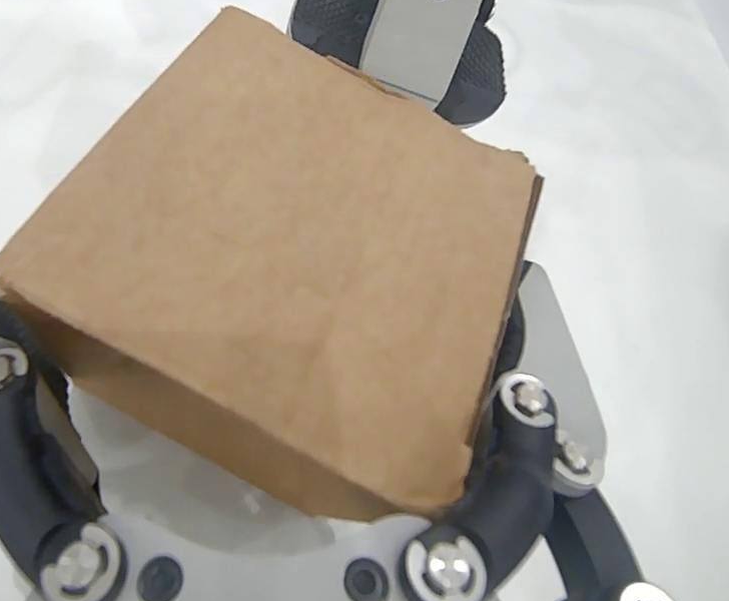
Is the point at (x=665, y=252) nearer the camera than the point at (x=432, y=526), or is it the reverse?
The point at (x=432, y=526)
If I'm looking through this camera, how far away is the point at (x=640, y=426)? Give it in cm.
About 20.5 centimetres
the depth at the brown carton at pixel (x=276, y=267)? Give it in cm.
About 8.1 centimetres
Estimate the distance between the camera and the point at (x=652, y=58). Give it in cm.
About 33.1 centimetres
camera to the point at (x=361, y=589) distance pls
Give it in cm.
About 6.5 centimetres
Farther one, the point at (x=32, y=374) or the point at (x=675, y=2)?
The point at (x=675, y=2)
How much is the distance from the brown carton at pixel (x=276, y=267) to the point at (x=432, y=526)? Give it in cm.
About 4.4 centimetres
